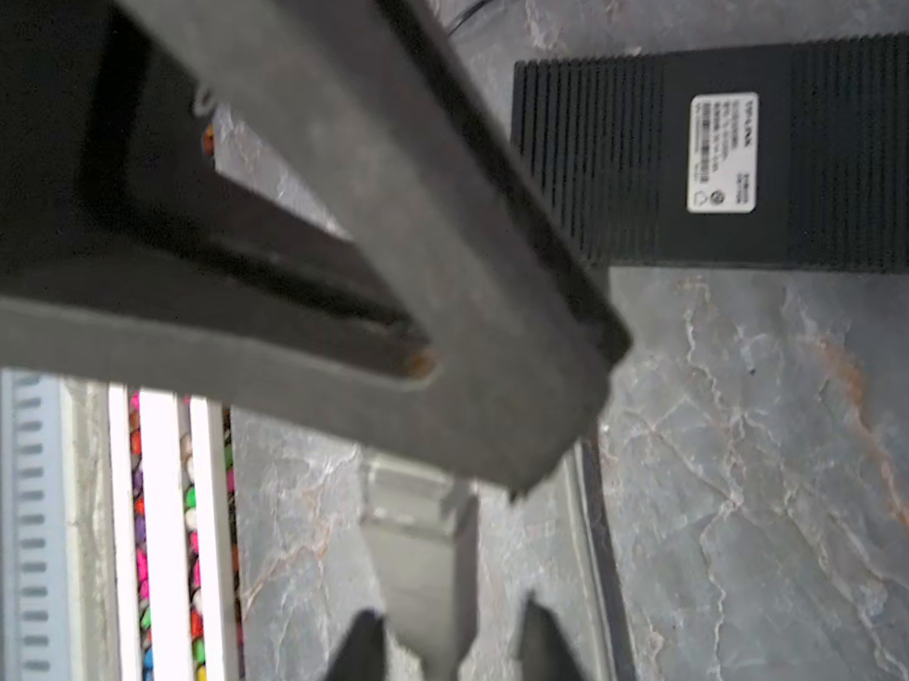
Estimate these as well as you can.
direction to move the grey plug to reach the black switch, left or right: right
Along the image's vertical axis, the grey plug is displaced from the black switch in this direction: down.
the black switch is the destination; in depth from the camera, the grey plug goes farther
